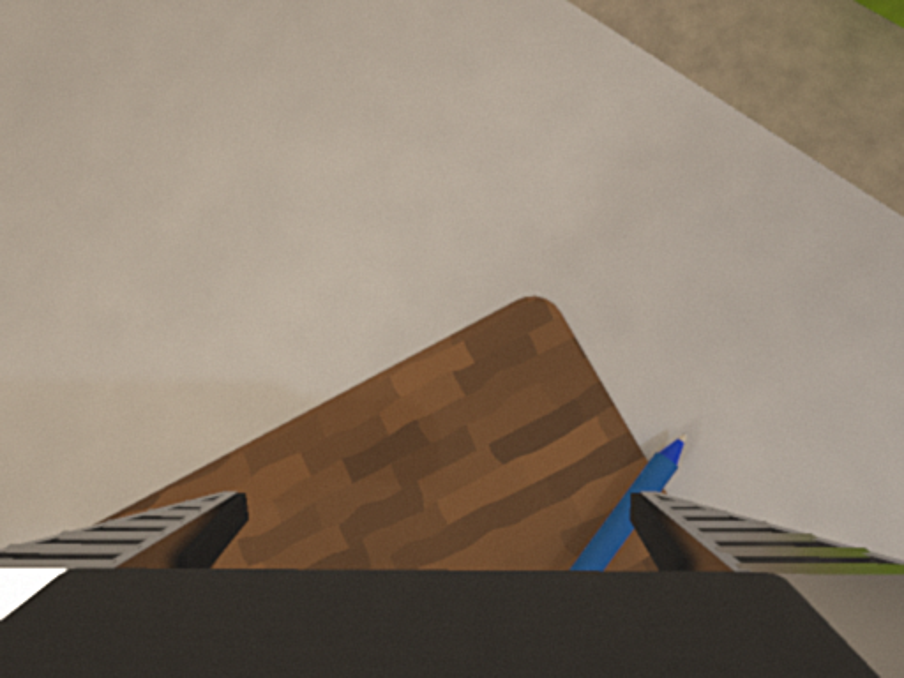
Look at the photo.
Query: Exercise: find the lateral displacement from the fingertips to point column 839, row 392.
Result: 6.1 inches right
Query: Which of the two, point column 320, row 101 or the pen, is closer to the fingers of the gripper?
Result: The pen
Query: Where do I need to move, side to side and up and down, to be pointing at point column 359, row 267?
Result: 1.7 inches left, 2.3 inches up
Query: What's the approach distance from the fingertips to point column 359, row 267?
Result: 4.0 inches
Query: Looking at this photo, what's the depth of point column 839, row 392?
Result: 7.1 inches
